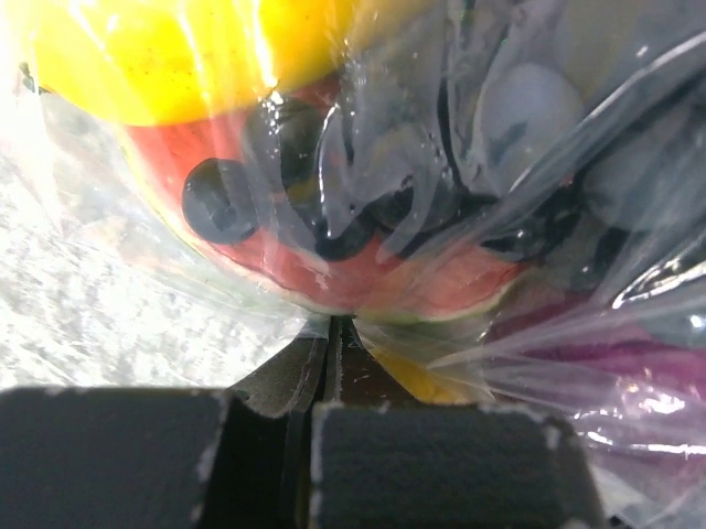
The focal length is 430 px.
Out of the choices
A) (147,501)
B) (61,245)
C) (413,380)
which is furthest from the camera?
(61,245)

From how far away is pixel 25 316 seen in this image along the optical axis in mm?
181

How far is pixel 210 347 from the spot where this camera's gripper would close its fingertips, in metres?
0.066

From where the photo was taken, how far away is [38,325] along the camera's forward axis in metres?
0.183

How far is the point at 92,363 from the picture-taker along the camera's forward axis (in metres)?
0.191

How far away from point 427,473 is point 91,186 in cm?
16.0

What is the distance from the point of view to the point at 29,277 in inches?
6.71

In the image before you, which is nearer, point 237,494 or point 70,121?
point 237,494

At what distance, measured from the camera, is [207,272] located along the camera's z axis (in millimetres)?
164

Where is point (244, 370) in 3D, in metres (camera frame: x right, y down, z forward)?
(-0.047, 0.045, 0.188)

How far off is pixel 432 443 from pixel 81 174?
6.30 inches

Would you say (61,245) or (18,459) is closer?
(18,459)

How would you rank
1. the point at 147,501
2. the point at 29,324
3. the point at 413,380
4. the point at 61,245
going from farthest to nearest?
the point at 29,324 → the point at 61,245 → the point at 413,380 → the point at 147,501

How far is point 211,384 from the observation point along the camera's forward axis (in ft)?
0.632

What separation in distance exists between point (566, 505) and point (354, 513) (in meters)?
0.014

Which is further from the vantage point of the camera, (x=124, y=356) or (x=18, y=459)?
(x=124, y=356)

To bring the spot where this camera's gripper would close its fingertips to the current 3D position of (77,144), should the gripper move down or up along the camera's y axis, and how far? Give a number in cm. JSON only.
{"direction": "up", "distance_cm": 5.9}

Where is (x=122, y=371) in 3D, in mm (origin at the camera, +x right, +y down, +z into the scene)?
(-103, 47, 193)

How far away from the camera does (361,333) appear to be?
0.128 metres

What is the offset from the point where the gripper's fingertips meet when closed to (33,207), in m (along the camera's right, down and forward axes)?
(-0.110, -0.039, 0.006)

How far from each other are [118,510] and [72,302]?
0.583 ft

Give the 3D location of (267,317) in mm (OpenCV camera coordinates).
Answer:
(-34, 20, 173)

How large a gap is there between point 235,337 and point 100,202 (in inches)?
2.83

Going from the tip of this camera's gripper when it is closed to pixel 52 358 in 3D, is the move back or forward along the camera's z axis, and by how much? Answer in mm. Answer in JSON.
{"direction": "forward", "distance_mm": 42}

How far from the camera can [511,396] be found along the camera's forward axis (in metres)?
0.135

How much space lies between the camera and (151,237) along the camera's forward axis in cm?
15.8
